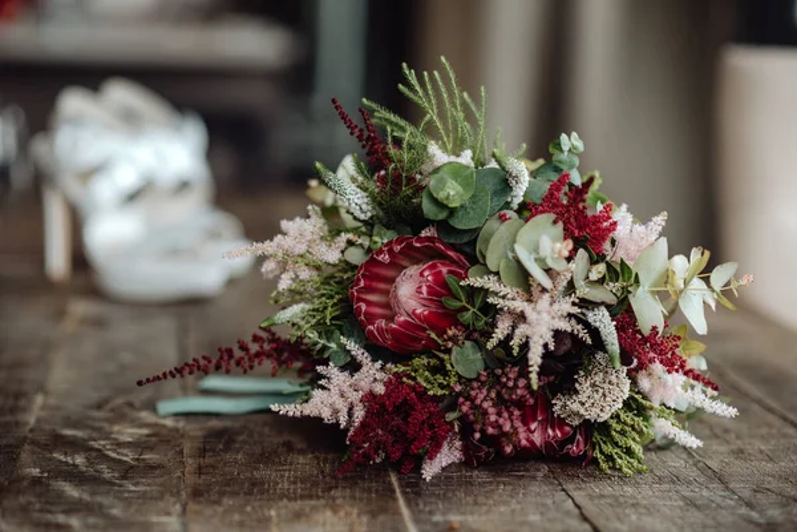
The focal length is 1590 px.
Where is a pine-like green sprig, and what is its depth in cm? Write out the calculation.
Location: (626, 435)
Endpoints: (605, 471), (648, 400)
Span in pixels = sqrt((648 - 605)^2 + (471 - 400)^2) = 83 px
True span ≈ 5.0 cm
Distance from the camera = focal length * true span / span in pixels = 1590 * 5.0 / 83 = 95.8 cm
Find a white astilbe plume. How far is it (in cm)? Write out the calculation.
Location: (299, 249)
Endpoints: (227, 256), (355, 234)
Span in pixels = sqrt((355 - 227)^2 + (256 - 234)^2) = 130 px
True span ≈ 7.9 cm
Distance from the camera = focal length * true span / span in pixels = 1590 * 7.9 / 130 = 96.6 cm
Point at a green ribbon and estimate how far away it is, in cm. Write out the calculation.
Location: (235, 404)
Endpoints: (156, 406), (308, 386)
Span in pixels = sqrt((308 - 156)^2 + (406 - 386)^2) = 153 px
True span ≈ 10.8 cm
Distance from the camera = focal length * true span / span in pixels = 1590 * 10.8 / 153 = 112.2 cm
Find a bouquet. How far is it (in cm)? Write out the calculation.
Location: (480, 299)
Endpoints: (241, 252), (703, 358)
Span in pixels = sqrt((703 - 241)^2 + (358 - 252)^2) = 474 px
True span ≈ 28.0 cm
Distance from the camera = focal length * true span / span in pixels = 1590 * 28.0 / 474 = 93.9 cm
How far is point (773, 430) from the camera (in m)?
1.079
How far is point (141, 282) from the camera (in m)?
1.571
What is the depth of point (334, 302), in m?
0.971
